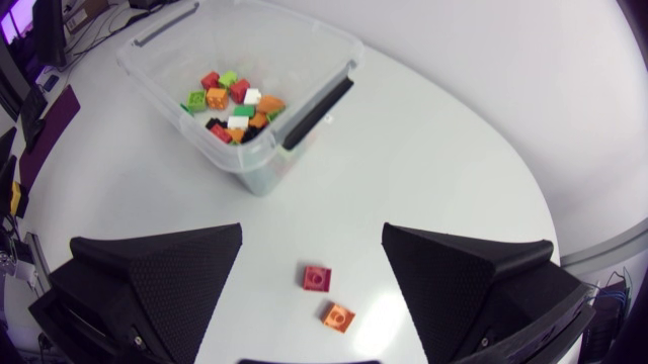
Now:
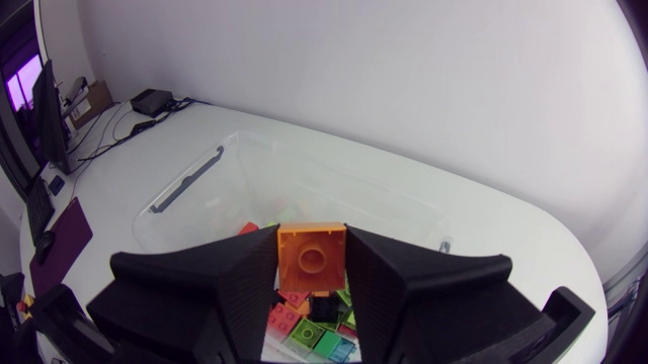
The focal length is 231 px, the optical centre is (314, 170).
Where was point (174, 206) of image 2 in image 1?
[152, 43]
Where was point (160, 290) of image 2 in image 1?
on the gripper
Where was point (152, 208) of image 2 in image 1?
[135, 42]
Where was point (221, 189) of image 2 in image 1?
[192, 36]
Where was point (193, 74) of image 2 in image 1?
out of view
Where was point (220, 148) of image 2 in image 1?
[196, 3]
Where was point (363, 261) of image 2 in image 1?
on the gripper
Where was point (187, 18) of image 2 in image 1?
out of view
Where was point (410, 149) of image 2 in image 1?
[376, 41]
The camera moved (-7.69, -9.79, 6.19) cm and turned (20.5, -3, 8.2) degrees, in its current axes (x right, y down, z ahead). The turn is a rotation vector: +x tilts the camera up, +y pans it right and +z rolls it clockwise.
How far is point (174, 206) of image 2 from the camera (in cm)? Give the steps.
Match in image 1: (152, 43)
Lens distortion: too large to triangulate
Depth by eye ≈ 23.1 cm
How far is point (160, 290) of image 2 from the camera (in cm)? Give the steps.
Match in image 1: it moves with the camera, so can't triangulate
Depth by eye ≈ 3.7 cm
